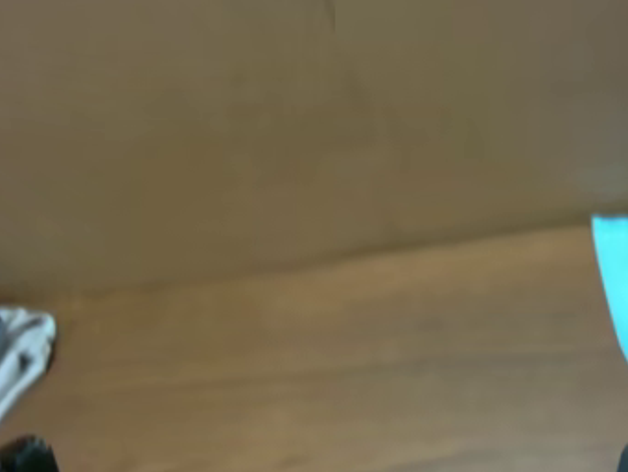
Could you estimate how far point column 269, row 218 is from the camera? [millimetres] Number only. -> 690
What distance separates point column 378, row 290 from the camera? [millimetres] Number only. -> 665
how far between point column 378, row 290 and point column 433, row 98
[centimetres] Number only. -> 21.9
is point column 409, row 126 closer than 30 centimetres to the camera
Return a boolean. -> false
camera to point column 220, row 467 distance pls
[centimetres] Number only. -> 55.9
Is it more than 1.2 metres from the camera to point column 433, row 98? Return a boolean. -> false
